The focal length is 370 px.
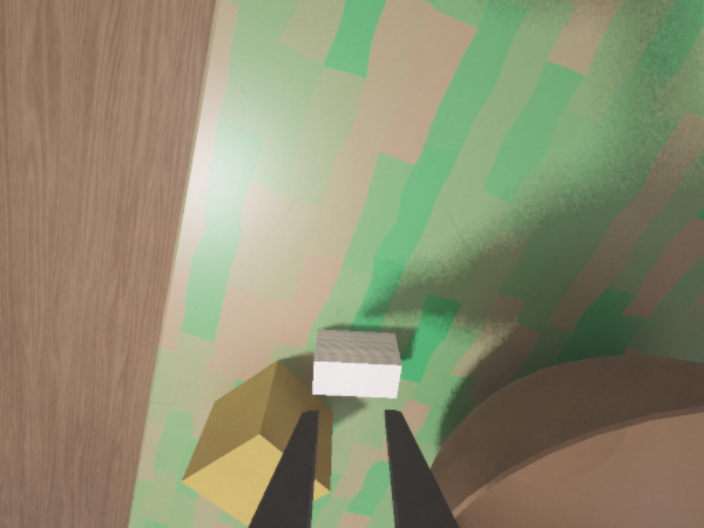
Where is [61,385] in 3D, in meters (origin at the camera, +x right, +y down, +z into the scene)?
(-1.018, 0.426, 1.311)

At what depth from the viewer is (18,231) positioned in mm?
1072

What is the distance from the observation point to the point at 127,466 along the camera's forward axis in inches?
58.67

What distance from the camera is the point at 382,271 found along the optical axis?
0.178 meters

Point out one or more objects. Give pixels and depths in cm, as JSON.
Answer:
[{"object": "bowl", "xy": [589, 472], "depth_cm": 23.5}, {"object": "cube", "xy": [256, 440], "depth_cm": 15.7}, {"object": "block", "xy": [356, 363], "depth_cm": 16.9}]

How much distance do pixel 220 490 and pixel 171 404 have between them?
63mm

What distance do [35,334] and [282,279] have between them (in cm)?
146.1

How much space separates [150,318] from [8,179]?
0.526 meters

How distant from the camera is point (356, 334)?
18.9 centimetres

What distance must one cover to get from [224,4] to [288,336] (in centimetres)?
14.3

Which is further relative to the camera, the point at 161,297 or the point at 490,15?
the point at 161,297

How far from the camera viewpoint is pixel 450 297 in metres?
0.185

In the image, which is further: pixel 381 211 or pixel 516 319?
pixel 516 319

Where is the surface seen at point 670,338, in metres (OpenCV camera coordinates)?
(0.168, 0.040, 0.198)

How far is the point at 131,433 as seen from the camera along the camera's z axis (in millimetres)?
1415

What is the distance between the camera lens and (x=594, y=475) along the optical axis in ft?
0.772

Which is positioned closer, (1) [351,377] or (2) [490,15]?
(2) [490,15]

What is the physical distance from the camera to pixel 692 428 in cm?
20.4
